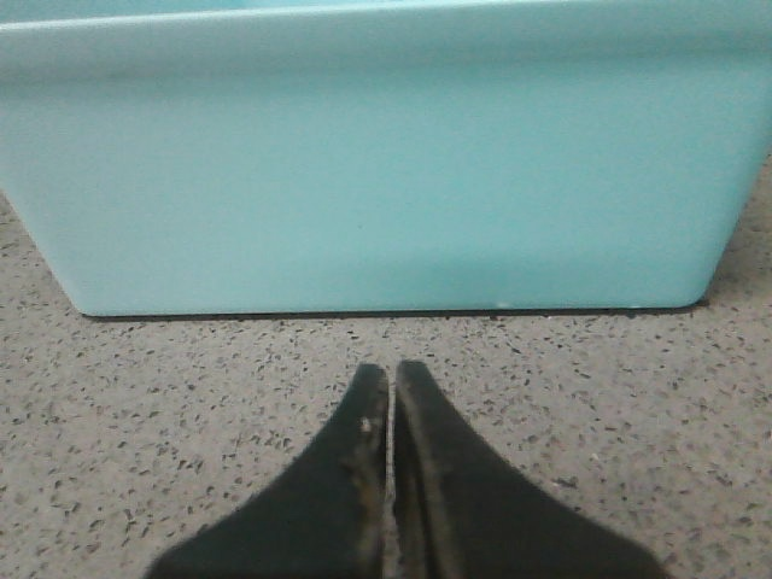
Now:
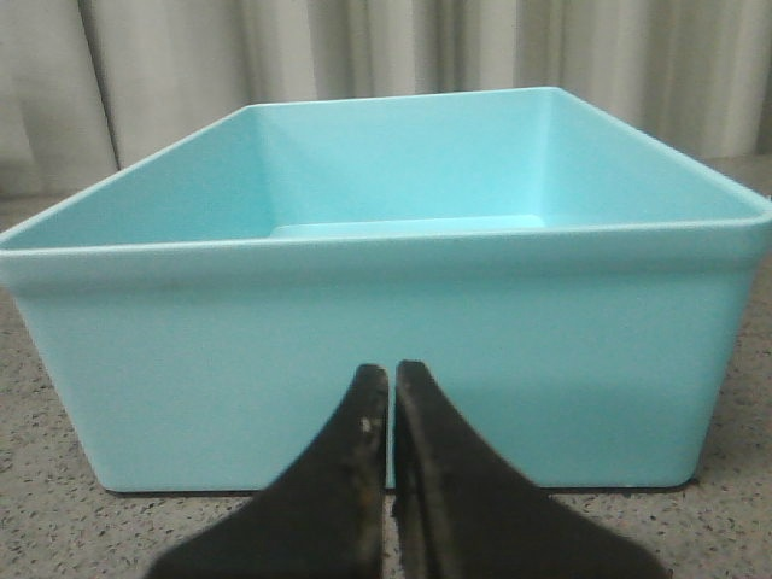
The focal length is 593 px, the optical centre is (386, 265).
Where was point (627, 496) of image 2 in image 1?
[632, 317]
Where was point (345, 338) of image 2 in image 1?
[333, 141]
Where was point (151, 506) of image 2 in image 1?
[131, 329]
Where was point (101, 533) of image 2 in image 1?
[81, 355]
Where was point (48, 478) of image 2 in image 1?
[21, 304]
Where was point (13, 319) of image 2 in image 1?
out of view
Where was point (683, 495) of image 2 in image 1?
[691, 315]
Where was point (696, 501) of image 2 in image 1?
[705, 321]
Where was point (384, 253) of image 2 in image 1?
[378, 29]
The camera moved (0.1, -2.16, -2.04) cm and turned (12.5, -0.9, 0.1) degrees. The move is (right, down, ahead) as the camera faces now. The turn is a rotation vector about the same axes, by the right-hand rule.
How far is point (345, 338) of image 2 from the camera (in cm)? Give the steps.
In image 1: (333, 141)
Lens distortion: small
Without the rotation = (333, 141) rotated by (-12.5, 0.9, -0.1) degrees = (343, 272)
Parallax in y = 272 - 338 = -66 px
Pixels from centre = 272 - 265 = 7 px
Depth = (focal length * move down - pixels from centre * move ahead) / parallax = (593 * (-2.16) - 7 * (-2.04)) / (-66) = (-1280.88 - (-14.28)) / (-66) = -1266.6 / (-66) = 19.2 cm
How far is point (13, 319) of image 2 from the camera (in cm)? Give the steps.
In image 1: out of view, so can't triangulate
Estimated depth ~ 38.5 cm
